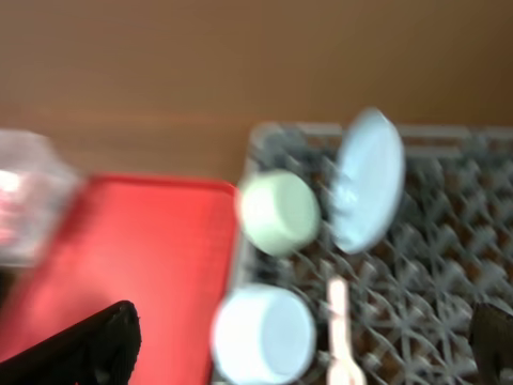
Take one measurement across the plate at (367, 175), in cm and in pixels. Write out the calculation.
Real size ≈ 17.5 cm
Edge pixels: (348, 254), (385, 117)
Size in the image = √((385 - 348)² + (254 - 117)²) = 142 px
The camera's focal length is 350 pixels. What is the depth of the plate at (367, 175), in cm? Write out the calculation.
Distance from the camera = focal length · real size / size in the image = 350 · 17.5 / 142 = 43.1 cm
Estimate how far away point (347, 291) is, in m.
0.483
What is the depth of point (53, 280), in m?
0.515
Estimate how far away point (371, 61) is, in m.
0.562
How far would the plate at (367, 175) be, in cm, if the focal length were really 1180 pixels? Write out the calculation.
Distance from the camera = focal length · real size / size in the image = 1180 · 17.5 / 142 = 145.4 cm
